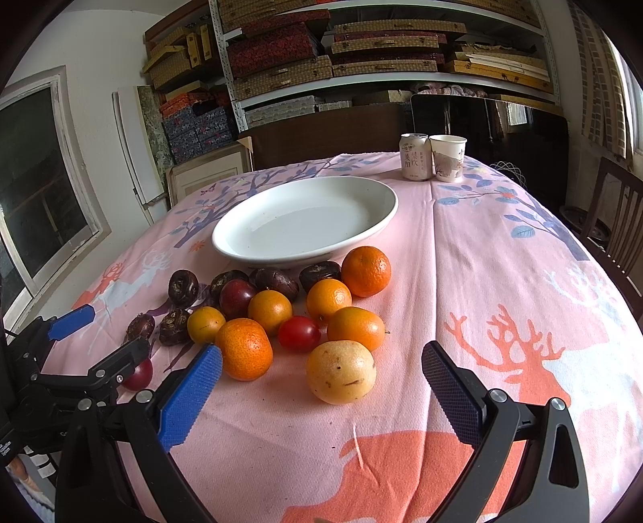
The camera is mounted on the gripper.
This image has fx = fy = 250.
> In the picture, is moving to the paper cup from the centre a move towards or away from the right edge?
towards
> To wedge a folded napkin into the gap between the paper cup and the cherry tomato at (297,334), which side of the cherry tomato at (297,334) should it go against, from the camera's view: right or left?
right
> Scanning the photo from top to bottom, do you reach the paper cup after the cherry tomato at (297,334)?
no
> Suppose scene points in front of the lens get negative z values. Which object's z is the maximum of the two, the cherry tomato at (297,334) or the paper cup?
the cherry tomato
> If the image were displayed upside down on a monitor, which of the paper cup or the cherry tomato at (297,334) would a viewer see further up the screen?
the cherry tomato
